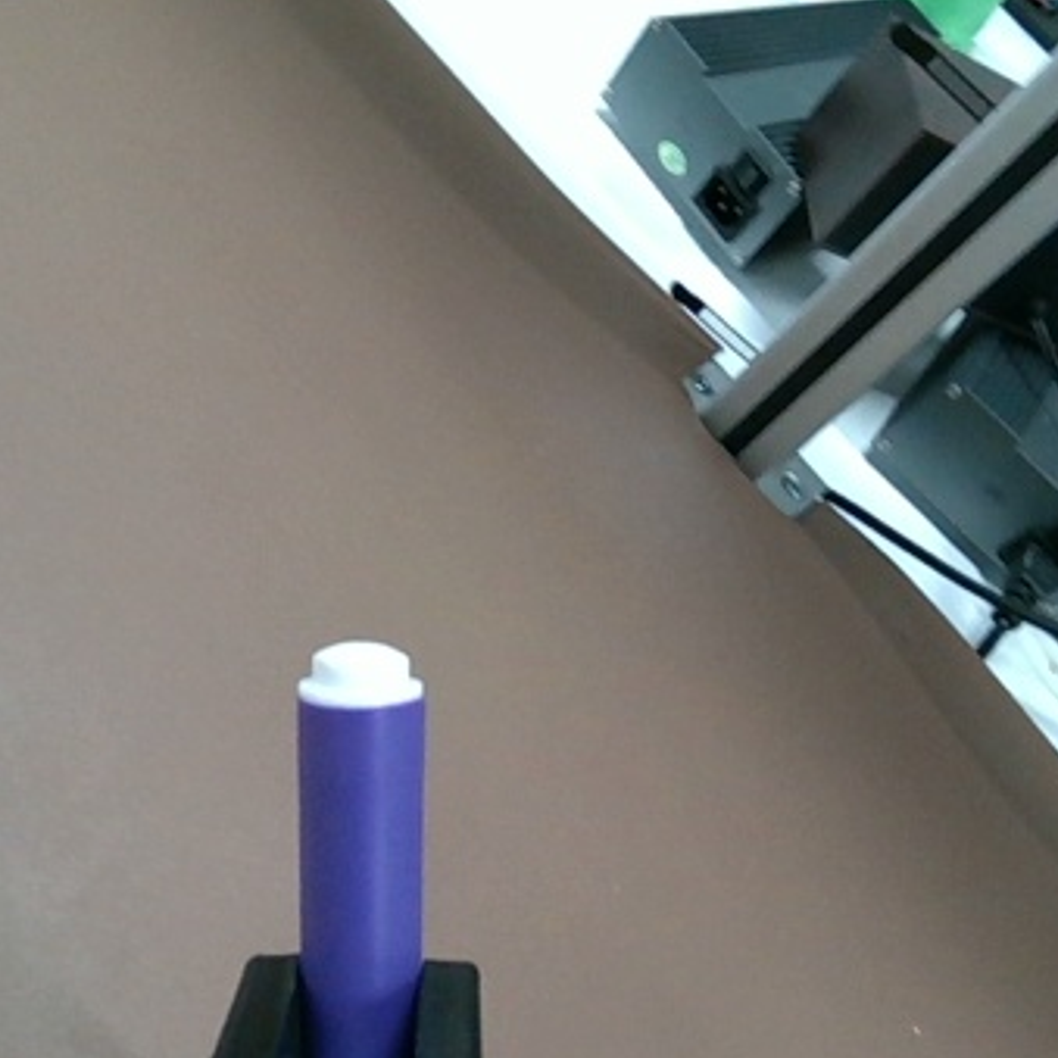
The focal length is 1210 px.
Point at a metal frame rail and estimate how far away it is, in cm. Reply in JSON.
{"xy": [1050, 129], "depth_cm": 38.2}
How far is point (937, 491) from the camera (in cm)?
56.5
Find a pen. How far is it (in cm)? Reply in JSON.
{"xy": [360, 878], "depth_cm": 14.9}
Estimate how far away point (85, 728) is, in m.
0.339
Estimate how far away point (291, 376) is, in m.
0.433
